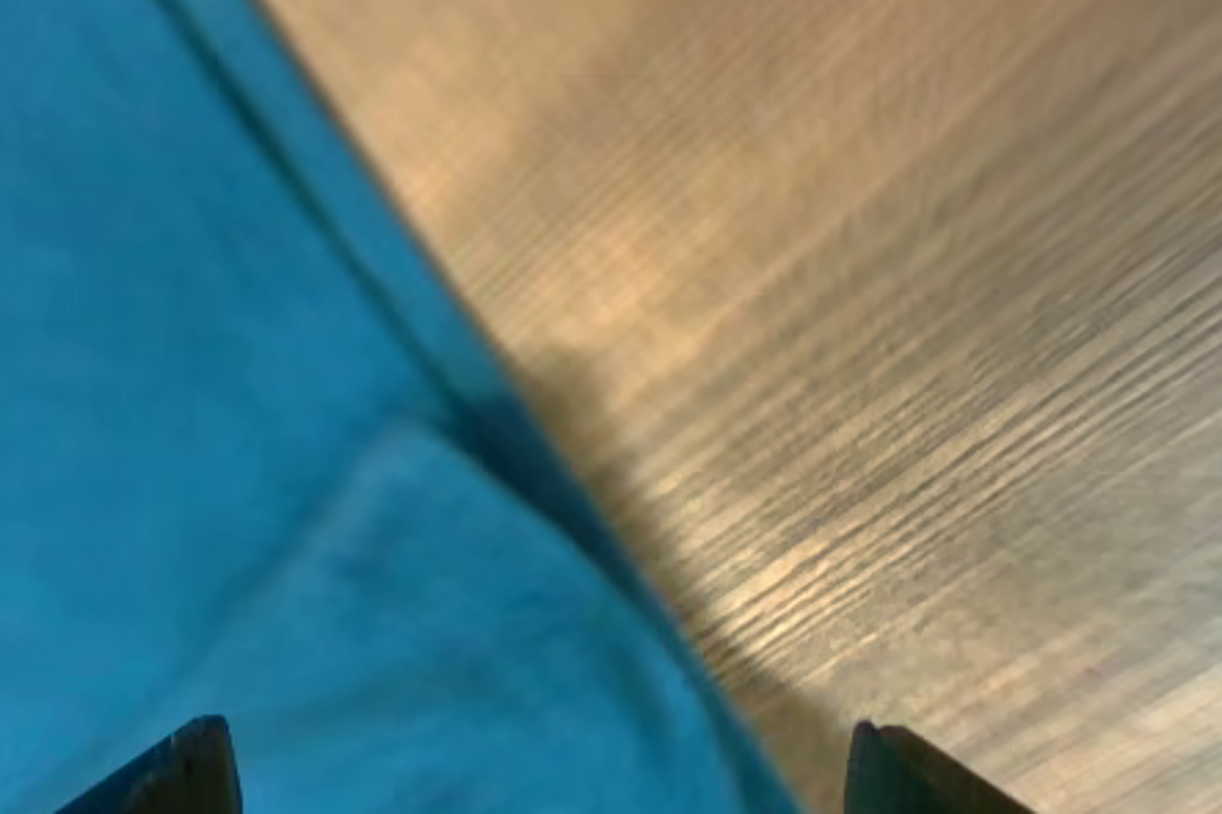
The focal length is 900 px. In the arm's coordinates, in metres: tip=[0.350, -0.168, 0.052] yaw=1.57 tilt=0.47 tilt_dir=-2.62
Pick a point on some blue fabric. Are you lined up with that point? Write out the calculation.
Blue fabric: pixel (125, 478)
Going straight down, the gripper lands at: (654, 626)
Offset right in the image ≈ -0.113 m
Offset up in the image ≈ 0.023 m
Image right, in the arm's axes = (cos(yaw), sin(yaw)) = (cos(1.57), sin(1.57)) = (0.001, 1.000)
Image up, in the arm's axes = (-sin(yaw), cos(yaw)) = (-1.000, 0.001)
Move = offset right × image right + offset up × image up = -0.113 × (0.001, 1.000) + 0.023 × (-1.000, 0.001) = (-0.023, -0.113) m
New position = tip + move = (0.350, -0.168) + (-0.023, -0.113) = (0.327, -0.281) m
Length of the move = √((-0.023)² + (-0.113)²) = 0.115 m
Lined up (within 0.02 m)? 0.115 ≥ 0.02, so no
